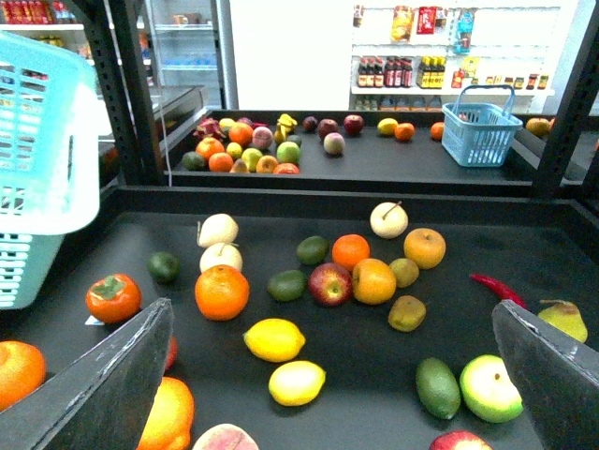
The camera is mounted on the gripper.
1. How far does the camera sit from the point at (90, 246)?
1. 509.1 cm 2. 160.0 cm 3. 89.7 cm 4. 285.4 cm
3
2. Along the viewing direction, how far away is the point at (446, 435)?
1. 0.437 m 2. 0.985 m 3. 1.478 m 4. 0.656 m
1
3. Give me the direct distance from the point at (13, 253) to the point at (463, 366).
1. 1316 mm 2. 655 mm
2
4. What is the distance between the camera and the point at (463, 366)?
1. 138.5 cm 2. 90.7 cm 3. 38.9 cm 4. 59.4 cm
4
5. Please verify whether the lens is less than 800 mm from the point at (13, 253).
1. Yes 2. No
1
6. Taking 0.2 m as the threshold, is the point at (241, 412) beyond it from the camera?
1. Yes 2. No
1
